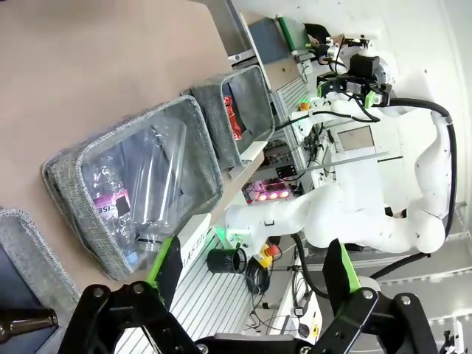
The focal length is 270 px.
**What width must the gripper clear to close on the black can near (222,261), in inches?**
About 2.9 in.

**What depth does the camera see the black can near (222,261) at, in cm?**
About 82.0 cm.

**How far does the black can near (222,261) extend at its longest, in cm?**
About 12.6 cm.

